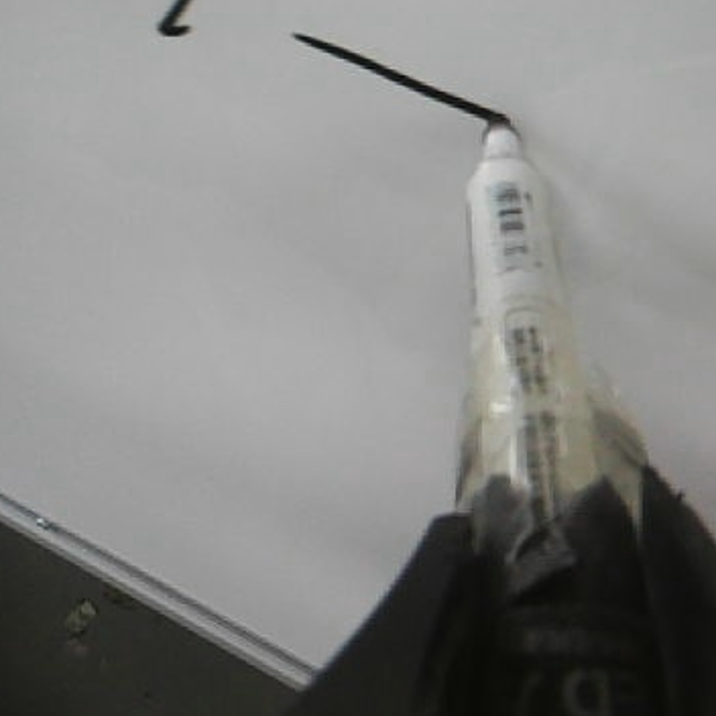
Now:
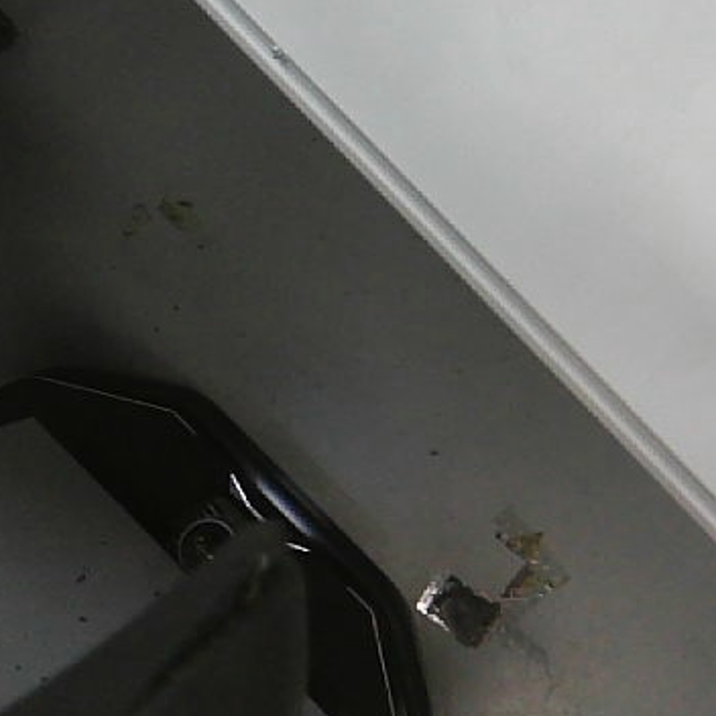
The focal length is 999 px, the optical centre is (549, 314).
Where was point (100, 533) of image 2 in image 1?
out of view
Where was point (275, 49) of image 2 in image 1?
[44, 521]
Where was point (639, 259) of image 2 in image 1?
hidden
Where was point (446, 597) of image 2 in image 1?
out of view
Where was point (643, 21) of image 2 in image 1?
[358, 424]
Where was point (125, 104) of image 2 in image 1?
hidden
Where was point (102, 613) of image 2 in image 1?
out of view
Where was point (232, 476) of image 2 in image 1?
out of view
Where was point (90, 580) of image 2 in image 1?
out of view
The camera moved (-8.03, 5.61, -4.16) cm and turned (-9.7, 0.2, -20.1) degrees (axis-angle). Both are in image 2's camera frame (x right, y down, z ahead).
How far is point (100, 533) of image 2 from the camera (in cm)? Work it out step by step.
Same point in image 1: out of view, so can't triangulate
Depth ≈ 79.7 cm
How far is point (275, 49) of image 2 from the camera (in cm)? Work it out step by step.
Same point in image 1: (44, 521)
Lens distortion: small
Corrected for the turn = (44, 521) rotated by (9.7, -0.2, 20.1) degrees = (31, 168)
Disparity in x = 31 - 275 = -244 px
Pixels from centre = 31 - 549 = -518 px
Depth = (focal length × move right - pixels from centre × move ahead) / disparity = (999 × (-8.03) - (-518) × (-4.16)) / (-244) = (-8021.97 - 2154.88) / (-244) = -10176.85 / (-244) = 41.7 cm
